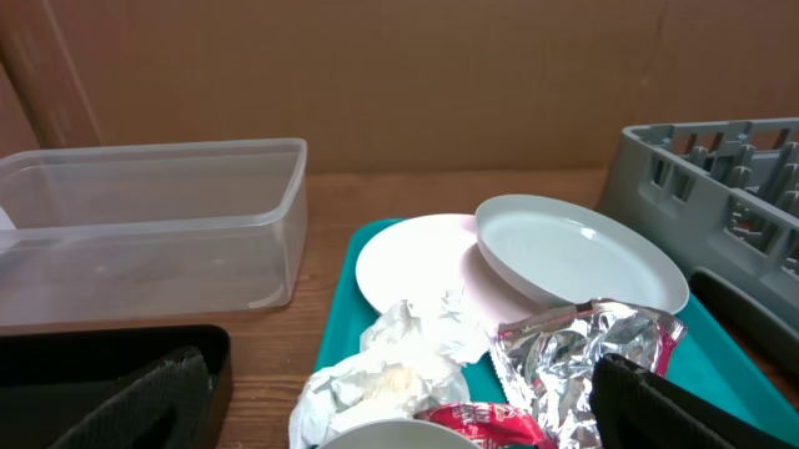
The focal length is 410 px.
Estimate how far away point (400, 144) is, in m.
0.61
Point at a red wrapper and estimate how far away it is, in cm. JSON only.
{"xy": [495, 424], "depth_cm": 23.7}
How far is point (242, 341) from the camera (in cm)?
33.0
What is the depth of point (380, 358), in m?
0.25
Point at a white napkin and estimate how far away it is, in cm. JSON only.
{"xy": [397, 379], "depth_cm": 23.7}
